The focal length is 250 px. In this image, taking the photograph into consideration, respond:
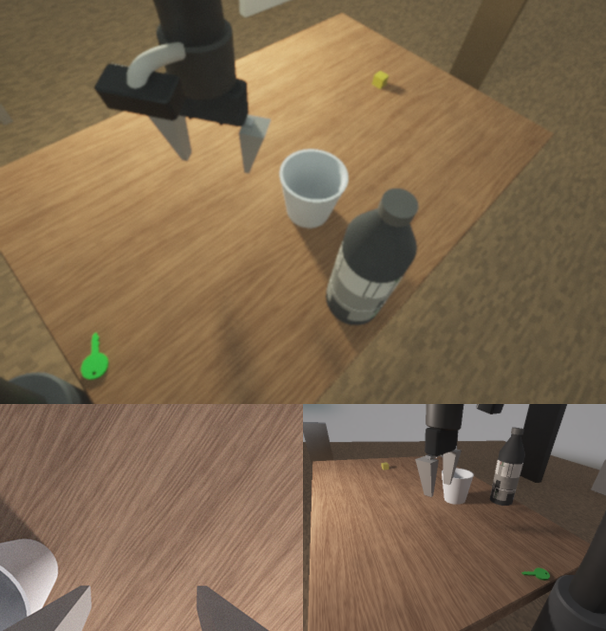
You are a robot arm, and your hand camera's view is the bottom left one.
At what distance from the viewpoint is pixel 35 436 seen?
226 millimetres

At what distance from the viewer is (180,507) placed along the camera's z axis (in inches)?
9.22

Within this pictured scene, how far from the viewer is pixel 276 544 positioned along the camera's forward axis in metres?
0.24

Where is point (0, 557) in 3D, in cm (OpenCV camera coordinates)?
(-10.7, 2.8, 17.7)

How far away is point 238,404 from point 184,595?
0.612 ft

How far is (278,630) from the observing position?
10.07 inches

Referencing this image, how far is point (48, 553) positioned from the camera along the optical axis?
0.786 feet

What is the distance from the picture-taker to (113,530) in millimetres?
241

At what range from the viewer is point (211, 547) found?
241 millimetres

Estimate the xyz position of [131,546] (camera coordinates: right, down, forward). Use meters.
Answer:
(-0.020, 0.028, 0.243)

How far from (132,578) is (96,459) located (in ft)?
0.40

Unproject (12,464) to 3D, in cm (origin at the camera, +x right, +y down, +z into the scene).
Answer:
(-12.8, -4.9, 23.2)

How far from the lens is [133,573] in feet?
0.82

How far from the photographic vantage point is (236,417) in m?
0.22
